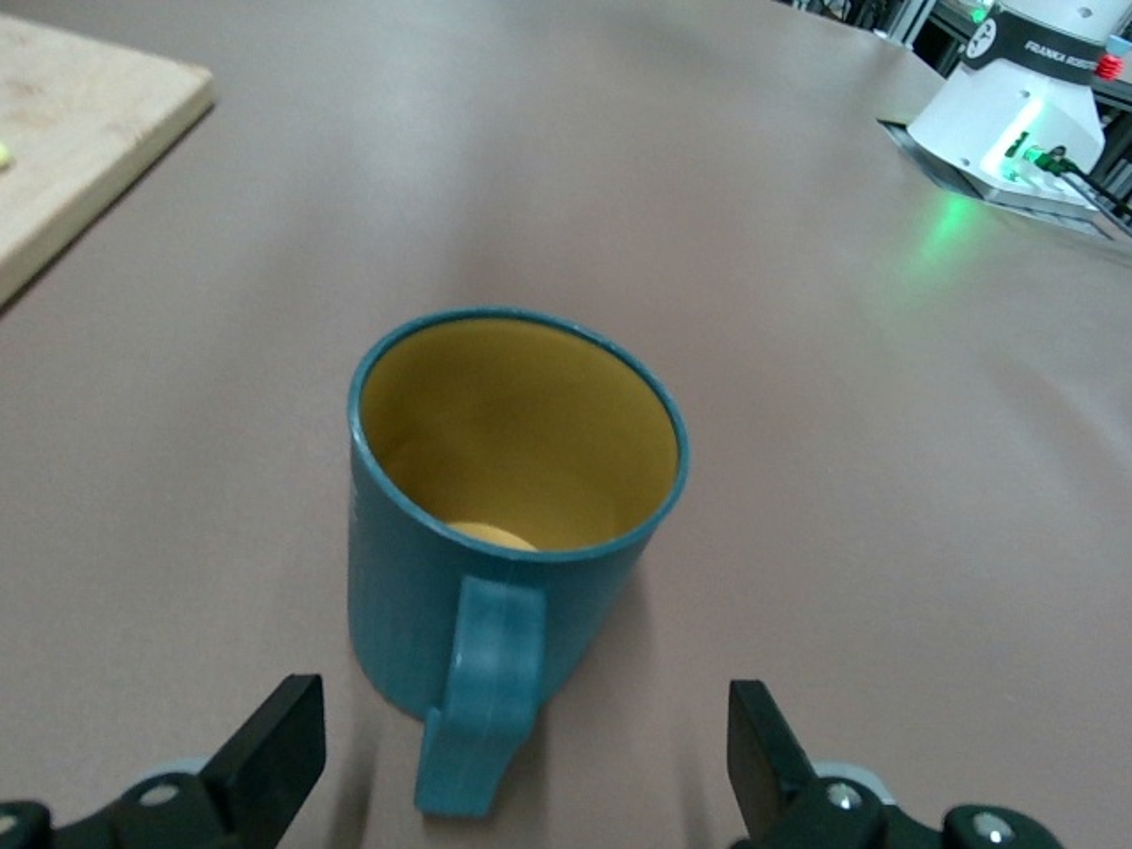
The estimate for the length of the cup is twelve centimetres.
For the cup versus the cutting board, the deeper object is the cutting board.
